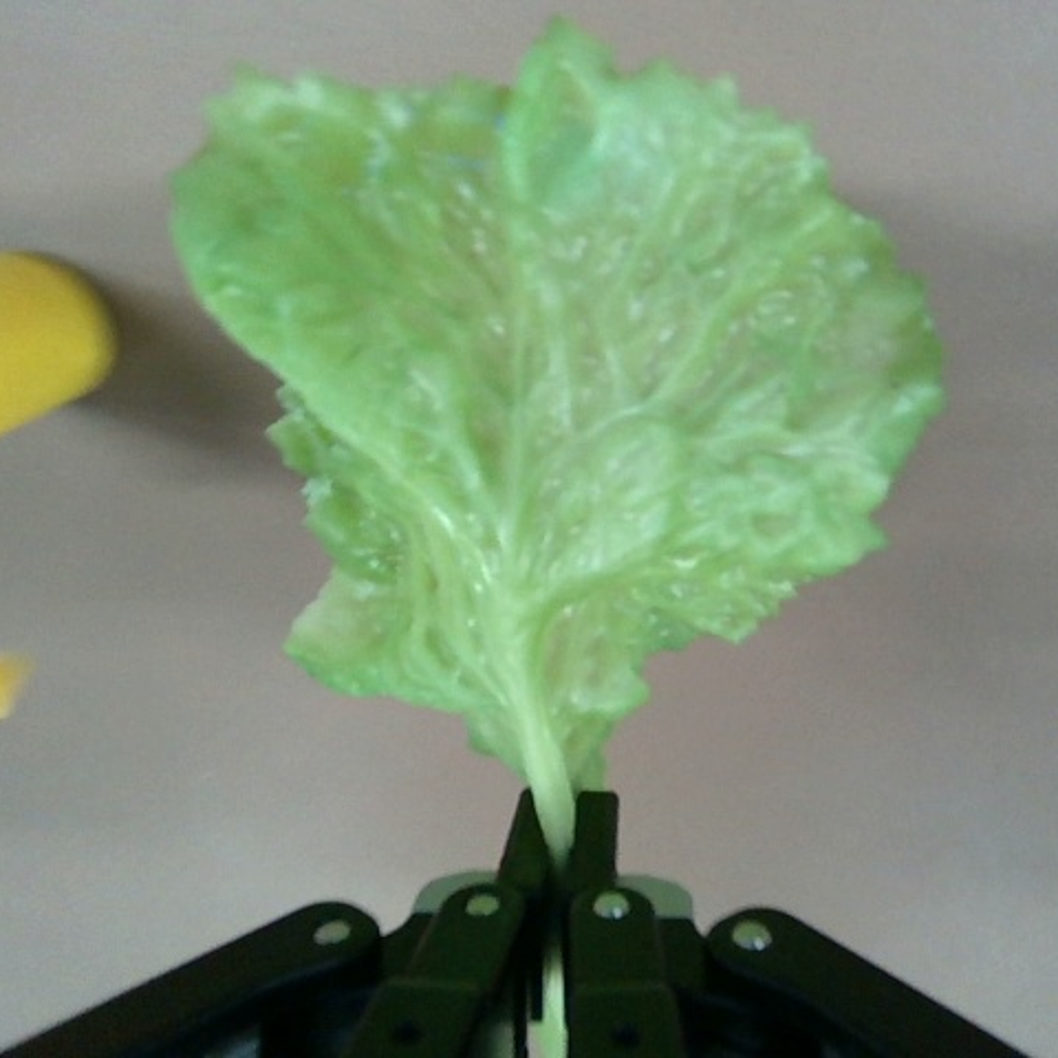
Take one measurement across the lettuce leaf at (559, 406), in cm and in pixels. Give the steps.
Physical span ≈ 12.4 cm
Opposite edges: (242, 82), (765, 616)
Apparent span = √((765 − 242)² + (616 − 82)²) = 747 px
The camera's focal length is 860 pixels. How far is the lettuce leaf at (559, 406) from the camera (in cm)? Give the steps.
Depth = focal length × physical span ÷ apparent span = 860 × 12.4 ÷ 747 = 14.3 cm
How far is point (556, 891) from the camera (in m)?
0.14
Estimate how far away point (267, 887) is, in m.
0.37
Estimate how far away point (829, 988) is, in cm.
9.9
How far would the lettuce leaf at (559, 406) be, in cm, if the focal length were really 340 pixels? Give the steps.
Depth = focal length × physical span ÷ apparent span = 340 × 12.4 ÷ 747 = 5.6 cm
